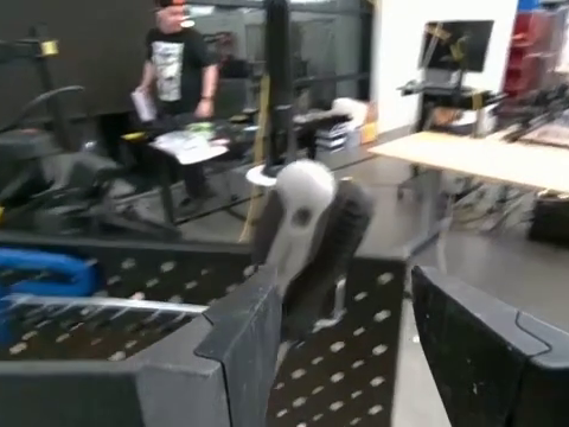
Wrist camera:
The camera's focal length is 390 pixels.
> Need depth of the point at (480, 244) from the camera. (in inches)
104.6in
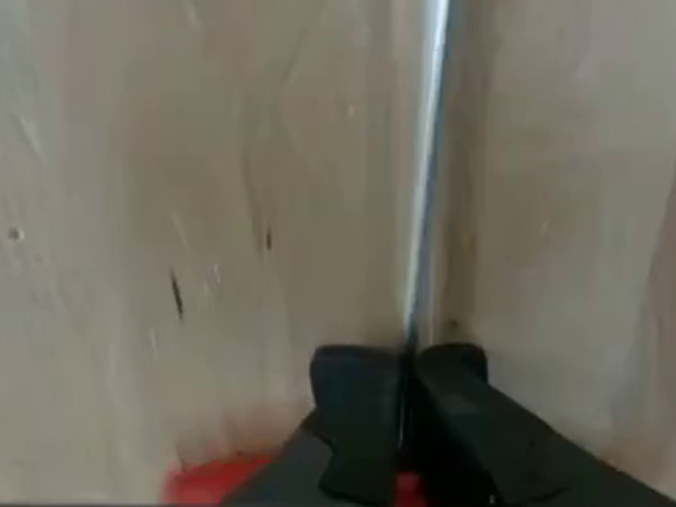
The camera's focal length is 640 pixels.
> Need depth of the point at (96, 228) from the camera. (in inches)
2.9in
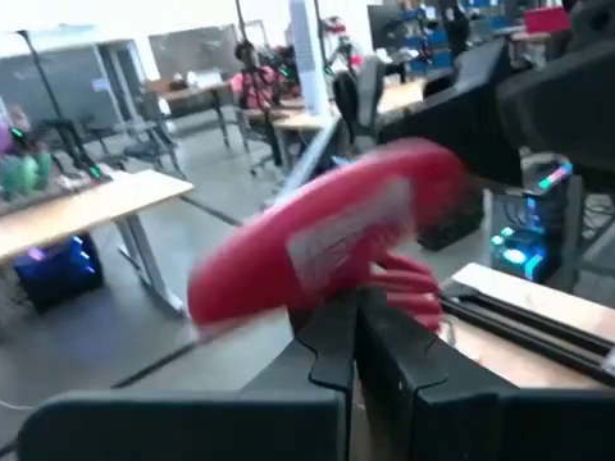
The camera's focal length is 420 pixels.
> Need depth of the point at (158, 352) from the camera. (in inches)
84.5in
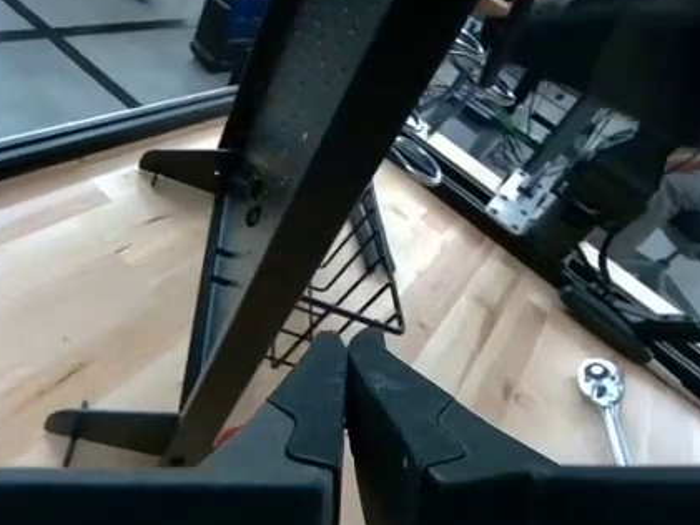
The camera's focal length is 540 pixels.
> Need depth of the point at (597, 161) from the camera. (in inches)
22.7in
